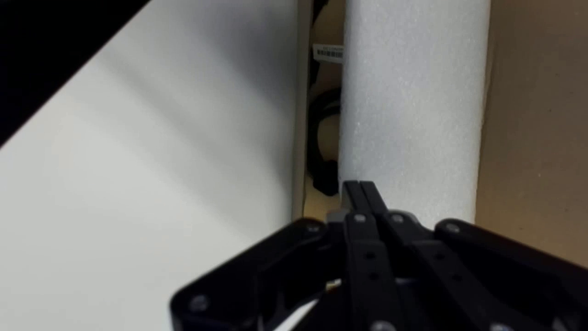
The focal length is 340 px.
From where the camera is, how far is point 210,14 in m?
0.240

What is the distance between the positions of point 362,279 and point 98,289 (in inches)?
9.89

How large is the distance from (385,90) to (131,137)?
181 millimetres

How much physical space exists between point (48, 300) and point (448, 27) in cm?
32.6

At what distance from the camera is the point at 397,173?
18.3 cm

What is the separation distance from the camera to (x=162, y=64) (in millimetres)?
240

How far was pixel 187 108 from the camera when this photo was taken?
25.0cm

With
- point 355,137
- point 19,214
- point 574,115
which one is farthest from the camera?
point 19,214

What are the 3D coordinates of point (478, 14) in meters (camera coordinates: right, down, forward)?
(0.098, -0.082, 0.181)

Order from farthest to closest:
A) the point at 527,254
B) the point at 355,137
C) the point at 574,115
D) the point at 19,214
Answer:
the point at 19,214
the point at 574,115
the point at 355,137
the point at 527,254

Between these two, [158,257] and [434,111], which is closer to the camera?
[434,111]

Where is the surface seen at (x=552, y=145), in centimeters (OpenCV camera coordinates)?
(16.8, -1.4, 22.1)

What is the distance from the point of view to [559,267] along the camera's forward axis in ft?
0.325

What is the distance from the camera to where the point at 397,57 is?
0.572ft

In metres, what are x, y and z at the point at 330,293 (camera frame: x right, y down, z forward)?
(0.009, 0.035, 0.093)

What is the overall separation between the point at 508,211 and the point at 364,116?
5.71 inches

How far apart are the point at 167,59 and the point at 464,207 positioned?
0.716 ft

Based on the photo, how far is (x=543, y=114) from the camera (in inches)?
8.76

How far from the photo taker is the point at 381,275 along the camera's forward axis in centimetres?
8.9

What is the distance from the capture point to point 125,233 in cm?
25.8

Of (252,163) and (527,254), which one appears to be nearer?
(527,254)

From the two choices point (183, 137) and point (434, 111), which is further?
point (183, 137)

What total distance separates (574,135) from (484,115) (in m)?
0.053
